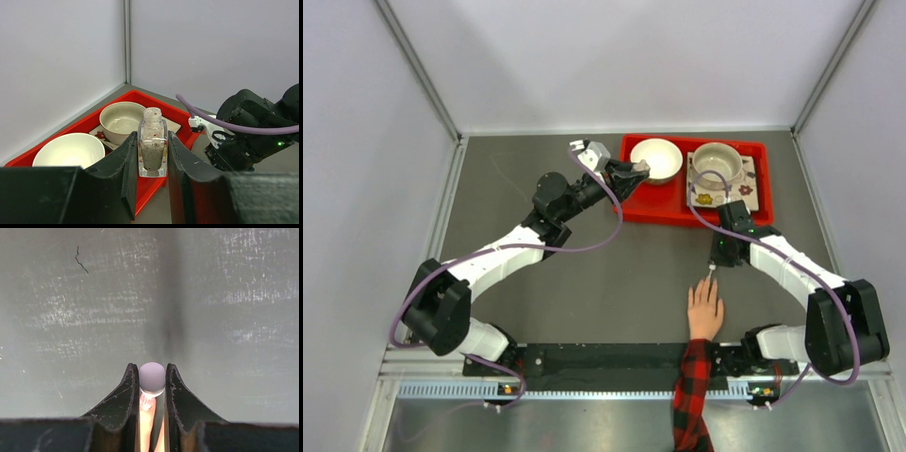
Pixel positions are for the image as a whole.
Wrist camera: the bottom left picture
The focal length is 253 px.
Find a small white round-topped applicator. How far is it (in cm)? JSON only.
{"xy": [152, 377], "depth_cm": 11.8}
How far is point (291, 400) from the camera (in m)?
0.181
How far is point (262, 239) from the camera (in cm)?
13.8
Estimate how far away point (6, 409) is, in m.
0.215
